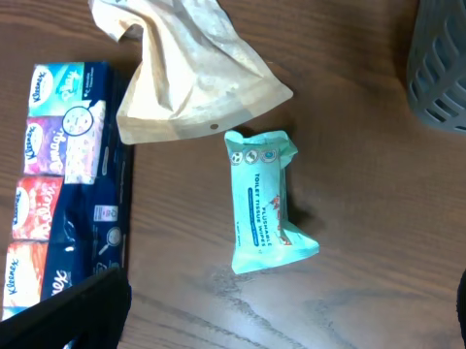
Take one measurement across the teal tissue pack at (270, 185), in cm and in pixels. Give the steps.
Actual size ≈ 11.8 cm
Edges: (268, 132), (275, 266)
Apparent size = √((275 - 268)² + (266 - 132)²) = 134 px
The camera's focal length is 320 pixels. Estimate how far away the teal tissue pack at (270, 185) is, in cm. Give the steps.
Distance from the camera = focal length × actual size / apparent size = 320 × 11.8 / 134 = 28.2 cm
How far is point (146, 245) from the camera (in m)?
0.31
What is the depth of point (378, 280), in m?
0.29
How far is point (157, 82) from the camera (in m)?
0.28
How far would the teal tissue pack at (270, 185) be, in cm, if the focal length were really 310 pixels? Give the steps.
Distance from the camera = focal length × actual size / apparent size = 310 × 11.8 / 134 = 27.3 cm
